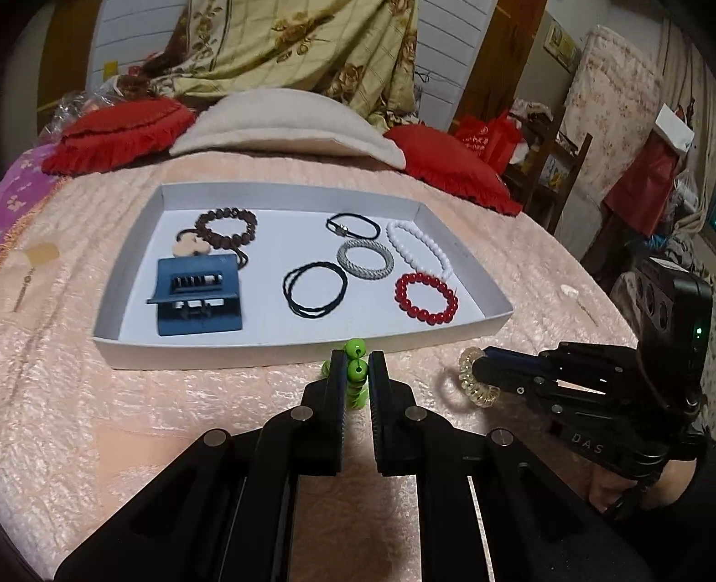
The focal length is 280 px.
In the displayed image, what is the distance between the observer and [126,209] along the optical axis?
0.235 meters

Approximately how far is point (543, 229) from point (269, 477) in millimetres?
774

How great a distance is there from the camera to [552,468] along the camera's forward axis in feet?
0.500

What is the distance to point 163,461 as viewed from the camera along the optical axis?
0.333ft

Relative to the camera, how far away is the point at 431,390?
0.189 metres

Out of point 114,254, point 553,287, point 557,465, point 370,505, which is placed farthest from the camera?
point 553,287

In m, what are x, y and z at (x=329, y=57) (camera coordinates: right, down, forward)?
(-0.089, -0.765, 0.680)

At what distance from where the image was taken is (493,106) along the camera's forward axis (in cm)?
113.0

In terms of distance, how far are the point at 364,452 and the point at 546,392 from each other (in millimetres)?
112

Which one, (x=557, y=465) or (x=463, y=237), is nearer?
(x=557, y=465)

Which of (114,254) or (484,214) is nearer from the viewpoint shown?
(114,254)

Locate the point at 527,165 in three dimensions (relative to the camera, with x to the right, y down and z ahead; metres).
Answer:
(0.805, -0.596, 1.062)

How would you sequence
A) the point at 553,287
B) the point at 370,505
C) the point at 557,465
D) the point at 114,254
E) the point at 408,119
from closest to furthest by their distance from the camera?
the point at 370,505
the point at 557,465
the point at 114,254
the point at 553,287
the point at 408,119

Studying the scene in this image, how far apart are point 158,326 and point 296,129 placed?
1.314ft

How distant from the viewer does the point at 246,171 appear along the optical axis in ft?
1.217

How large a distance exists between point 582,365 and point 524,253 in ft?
1.152

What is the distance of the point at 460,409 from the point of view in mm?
182

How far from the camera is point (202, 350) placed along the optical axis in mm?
137

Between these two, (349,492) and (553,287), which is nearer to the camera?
(349,492)

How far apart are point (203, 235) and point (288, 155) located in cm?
30.4

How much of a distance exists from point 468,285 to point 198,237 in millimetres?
285

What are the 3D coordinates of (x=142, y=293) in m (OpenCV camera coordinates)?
(-0.167, 0.002, 0.172)

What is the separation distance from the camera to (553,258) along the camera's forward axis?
1.609 ft
